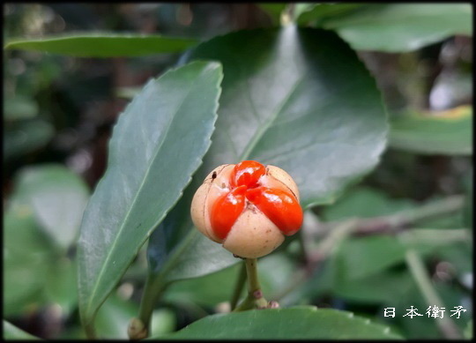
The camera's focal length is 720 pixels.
Question: Distance of the green leaf at x=145, y=175 from the lens? I need it in inches. Roughly is fine. Leave out the unit.
Answer: 3

